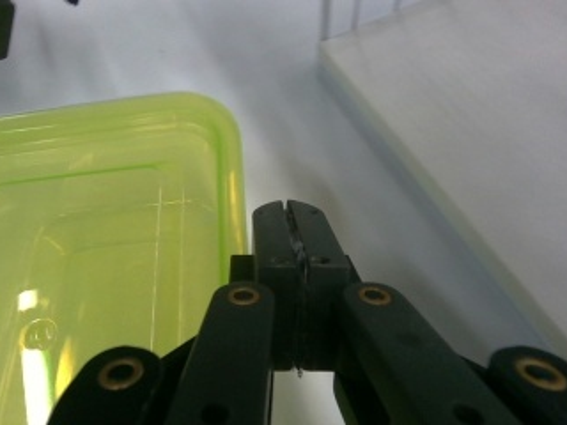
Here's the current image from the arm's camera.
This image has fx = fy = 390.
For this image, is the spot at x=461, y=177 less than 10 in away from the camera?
yes
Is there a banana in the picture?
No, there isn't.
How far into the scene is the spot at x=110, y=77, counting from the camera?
8.0 in
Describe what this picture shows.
A black robot gripper points over a white surface, with a translucent yellow-green plastic item on the left and a flat, pale slab on the right.
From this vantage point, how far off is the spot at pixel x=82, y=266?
6.1 in
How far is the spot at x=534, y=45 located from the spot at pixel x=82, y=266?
8.5 in
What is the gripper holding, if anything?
The gripper's jaws are closed and it isn't holding anything.
